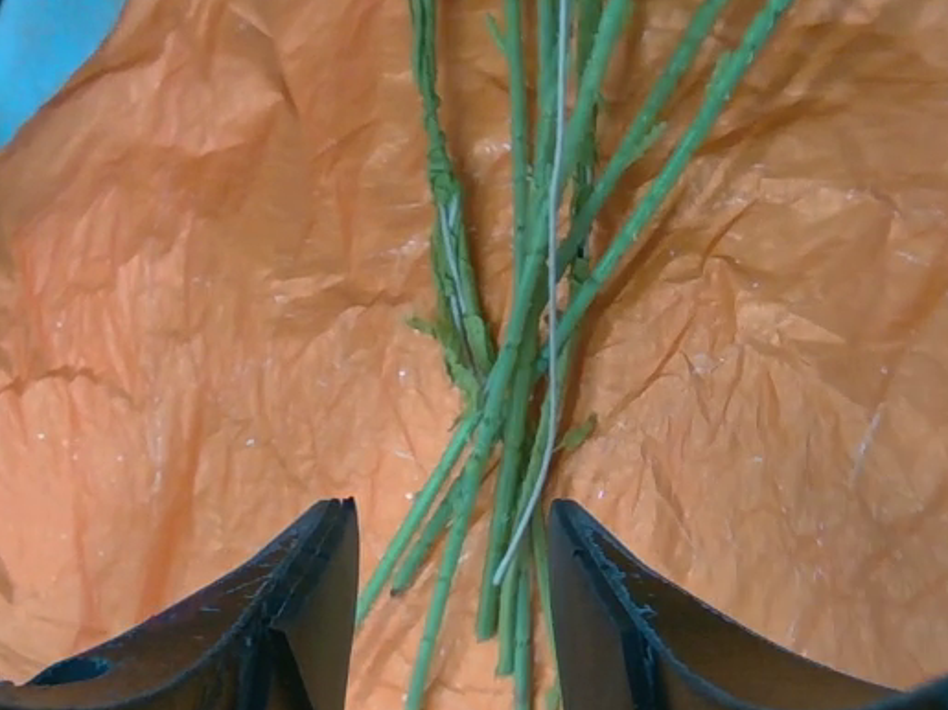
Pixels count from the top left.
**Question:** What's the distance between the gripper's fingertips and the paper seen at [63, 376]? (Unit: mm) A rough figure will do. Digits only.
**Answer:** 259

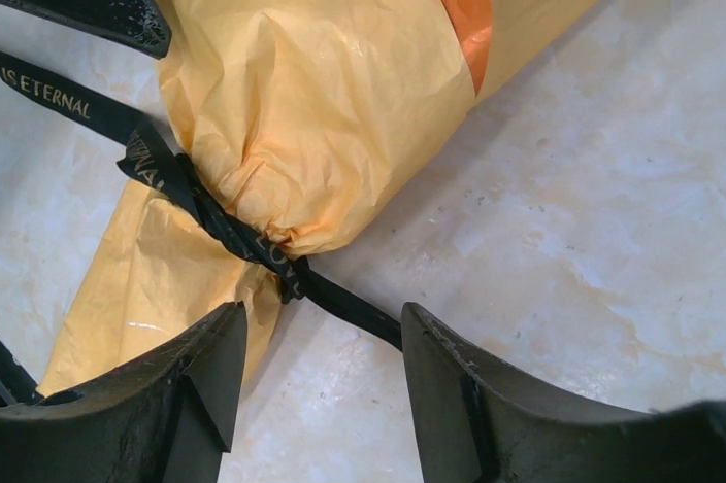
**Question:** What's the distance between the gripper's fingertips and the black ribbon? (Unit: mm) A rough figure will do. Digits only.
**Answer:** 102

